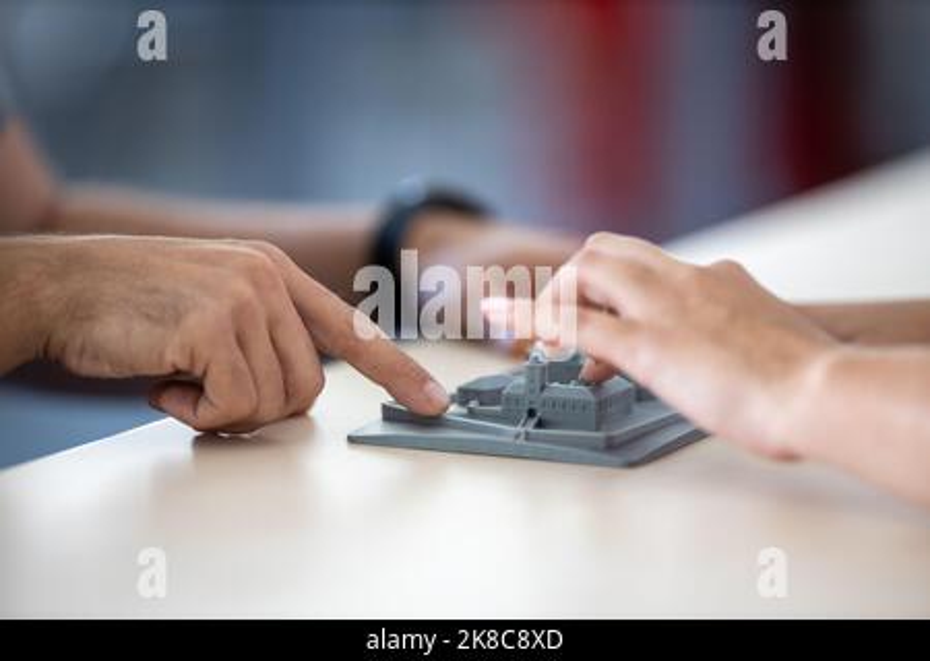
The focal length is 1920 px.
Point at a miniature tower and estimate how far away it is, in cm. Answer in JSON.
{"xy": [536, 379], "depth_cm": 79.9}
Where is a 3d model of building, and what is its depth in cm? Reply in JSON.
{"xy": [540, 420], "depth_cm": 79.5}
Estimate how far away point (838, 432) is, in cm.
69.4
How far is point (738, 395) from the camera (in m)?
0.712
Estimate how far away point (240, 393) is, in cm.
80.3
